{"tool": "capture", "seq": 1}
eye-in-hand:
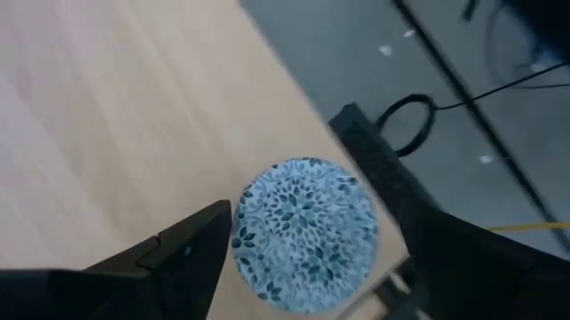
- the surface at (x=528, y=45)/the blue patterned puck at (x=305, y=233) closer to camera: the blue patterned puck at (x=305, y=233)
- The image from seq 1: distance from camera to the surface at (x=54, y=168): 0.133 m
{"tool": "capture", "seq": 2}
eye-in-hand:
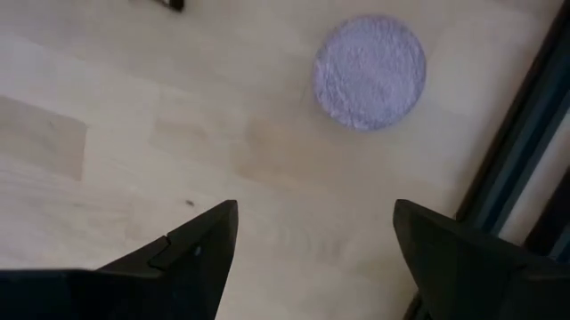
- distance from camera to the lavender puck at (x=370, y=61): 0.159 m
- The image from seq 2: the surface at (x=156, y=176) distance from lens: 0.226 m
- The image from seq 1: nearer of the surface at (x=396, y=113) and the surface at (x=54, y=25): the surface at (x=54, y=25)
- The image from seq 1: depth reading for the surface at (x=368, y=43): 1.174 m
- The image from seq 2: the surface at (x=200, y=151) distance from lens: 0.219 m
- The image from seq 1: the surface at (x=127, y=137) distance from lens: 0.142 m
